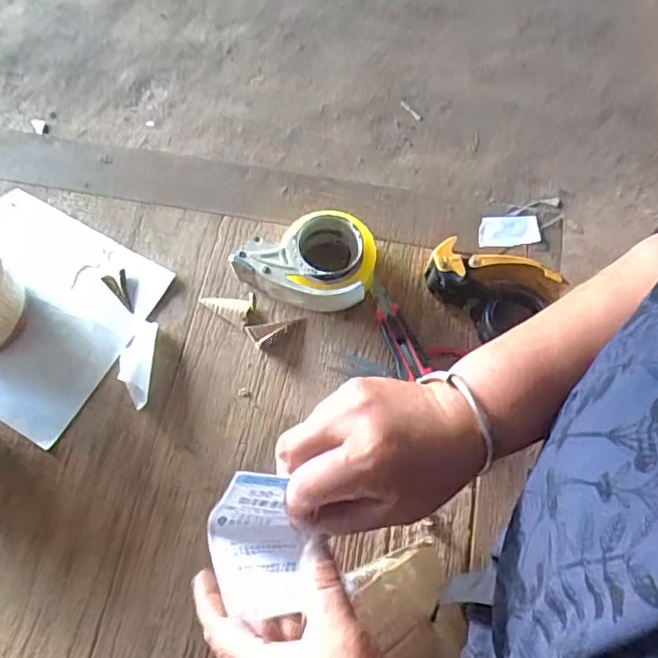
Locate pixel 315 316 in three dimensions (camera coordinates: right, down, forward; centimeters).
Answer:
(-1.7, -1.6, 70.1)

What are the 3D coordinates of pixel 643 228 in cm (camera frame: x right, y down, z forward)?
(80.5, -25.8, 145.0)

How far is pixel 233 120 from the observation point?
4.977 ft

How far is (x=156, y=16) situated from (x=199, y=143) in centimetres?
35.1

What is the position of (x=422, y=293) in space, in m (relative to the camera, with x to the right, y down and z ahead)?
(0.119, -0.045, 0.717)

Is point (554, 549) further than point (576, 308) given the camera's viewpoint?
No

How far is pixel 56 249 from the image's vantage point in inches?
28.00

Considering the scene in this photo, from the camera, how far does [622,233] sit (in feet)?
4.810

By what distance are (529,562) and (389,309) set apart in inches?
17.60

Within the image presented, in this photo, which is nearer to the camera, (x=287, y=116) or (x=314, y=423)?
(x=314, y=423)

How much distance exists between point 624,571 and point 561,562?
0.036 meters

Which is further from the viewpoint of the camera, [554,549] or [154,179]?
[154,179]

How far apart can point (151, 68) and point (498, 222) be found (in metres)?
1.096

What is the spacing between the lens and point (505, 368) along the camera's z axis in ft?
1.078

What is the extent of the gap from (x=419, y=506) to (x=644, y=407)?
144 millimetres

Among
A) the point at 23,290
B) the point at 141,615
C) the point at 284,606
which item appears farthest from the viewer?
the point at 23,290

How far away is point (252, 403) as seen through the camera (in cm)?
66.8

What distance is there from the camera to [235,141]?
1455mm

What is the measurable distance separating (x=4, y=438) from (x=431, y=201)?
593 millimetres

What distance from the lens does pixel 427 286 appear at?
2.360ft

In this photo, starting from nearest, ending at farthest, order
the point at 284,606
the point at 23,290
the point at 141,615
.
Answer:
the point at 284,606 < the point at 141,615 < the point at 23,290

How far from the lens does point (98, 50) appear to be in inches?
56.94

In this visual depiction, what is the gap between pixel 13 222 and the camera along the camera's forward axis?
2.358 feet
